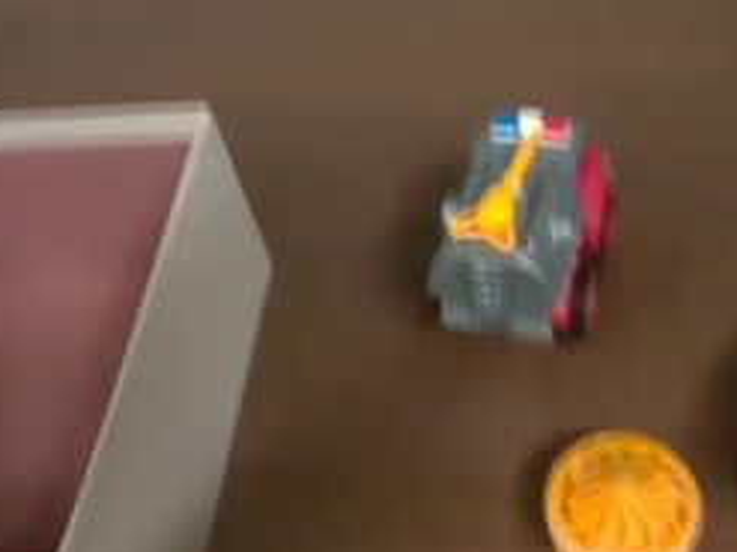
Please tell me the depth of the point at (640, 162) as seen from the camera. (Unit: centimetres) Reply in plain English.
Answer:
The range from the camera to the point at (640, 162) is 45.7 centimetres.
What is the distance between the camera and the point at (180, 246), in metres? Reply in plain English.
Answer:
The estimated depth of the point at (180, 246) from the camera is 0.350 metres.
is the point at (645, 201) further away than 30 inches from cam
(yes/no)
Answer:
no
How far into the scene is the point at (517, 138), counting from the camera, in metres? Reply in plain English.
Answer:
The depth of the point at (517, 138) is 0.375 metres.
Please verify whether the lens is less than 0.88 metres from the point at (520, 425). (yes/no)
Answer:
yes
